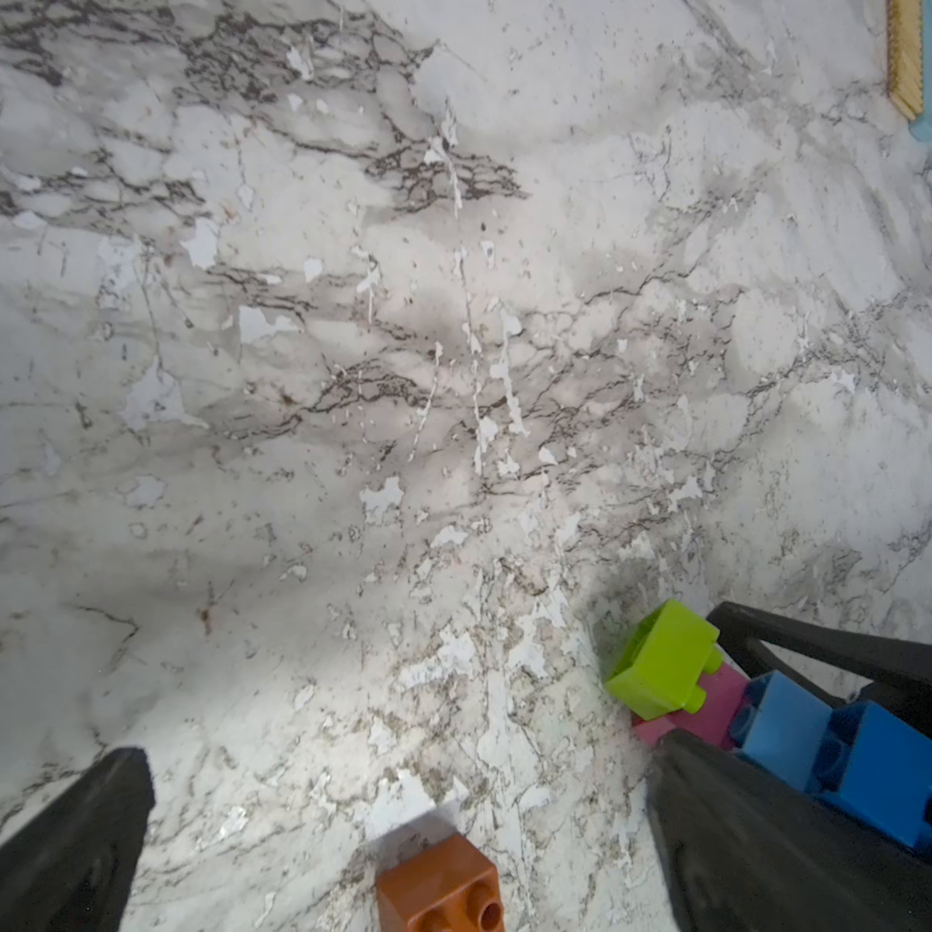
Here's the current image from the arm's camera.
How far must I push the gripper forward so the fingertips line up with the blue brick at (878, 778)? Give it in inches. Something like 1.4 in.
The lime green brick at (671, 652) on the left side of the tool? no
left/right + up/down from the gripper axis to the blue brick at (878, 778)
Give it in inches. In gripper coordinates, pointing the fingers straight at the blue brick at (878, 778) calls for a shift of 5.5 in to the right and 2.1 in down.
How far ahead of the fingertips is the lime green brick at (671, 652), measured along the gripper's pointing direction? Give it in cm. Around 7.5 cm forward.
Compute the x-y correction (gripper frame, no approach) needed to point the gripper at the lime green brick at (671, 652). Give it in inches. Move 3.9 in to the right and 1.8 in down.
